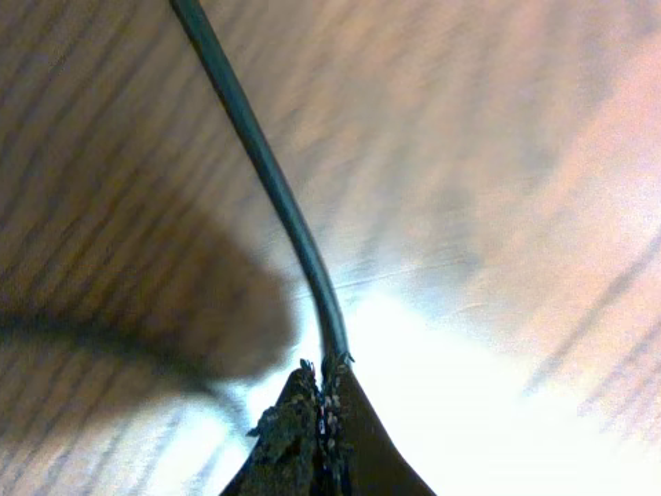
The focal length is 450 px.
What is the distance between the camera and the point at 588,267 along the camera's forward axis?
0.470 ft

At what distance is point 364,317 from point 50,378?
7.3 cm

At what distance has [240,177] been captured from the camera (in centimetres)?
9.9

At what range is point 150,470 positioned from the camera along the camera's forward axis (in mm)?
102

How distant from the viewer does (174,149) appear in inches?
3.63

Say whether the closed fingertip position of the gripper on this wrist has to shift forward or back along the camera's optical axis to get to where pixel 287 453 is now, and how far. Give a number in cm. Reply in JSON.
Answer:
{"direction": "back", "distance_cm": 2.9}

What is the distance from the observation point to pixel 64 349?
91 mm

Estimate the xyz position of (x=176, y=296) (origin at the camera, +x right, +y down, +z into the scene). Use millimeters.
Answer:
(-34, 11, 98)

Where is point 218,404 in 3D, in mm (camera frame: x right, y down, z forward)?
(-27, 37, 106)

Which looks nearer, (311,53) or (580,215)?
(311,53)

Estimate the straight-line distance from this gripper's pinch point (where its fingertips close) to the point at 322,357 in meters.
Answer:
0.021

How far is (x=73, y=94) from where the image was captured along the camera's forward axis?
0.084 metres

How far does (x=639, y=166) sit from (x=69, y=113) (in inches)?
6.27

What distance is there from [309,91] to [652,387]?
16.1 centimetres

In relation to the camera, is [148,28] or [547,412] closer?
[148,28]

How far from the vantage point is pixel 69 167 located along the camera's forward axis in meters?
0.086

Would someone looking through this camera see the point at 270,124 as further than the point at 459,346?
No

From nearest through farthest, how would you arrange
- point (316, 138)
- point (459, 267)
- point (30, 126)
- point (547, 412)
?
point (30, 126)
point (316, 138)
point (459, 267)
point (547, 412)

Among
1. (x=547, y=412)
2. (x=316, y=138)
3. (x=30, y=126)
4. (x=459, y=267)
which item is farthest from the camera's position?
(x=547, y=412)

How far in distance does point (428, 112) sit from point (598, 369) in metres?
0.107

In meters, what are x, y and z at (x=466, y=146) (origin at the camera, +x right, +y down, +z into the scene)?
(0.035, -0.027, 0.119)

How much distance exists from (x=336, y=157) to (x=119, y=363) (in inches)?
2.67

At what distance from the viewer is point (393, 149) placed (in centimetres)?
11.2

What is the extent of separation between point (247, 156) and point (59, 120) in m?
0.037

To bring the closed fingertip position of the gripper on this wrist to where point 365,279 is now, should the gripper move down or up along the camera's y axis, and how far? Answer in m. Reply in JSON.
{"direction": "up", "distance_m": 0.027}

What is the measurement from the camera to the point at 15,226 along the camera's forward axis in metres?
0.084

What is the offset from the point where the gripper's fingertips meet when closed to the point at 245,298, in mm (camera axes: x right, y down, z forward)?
(-15, -23, 9)
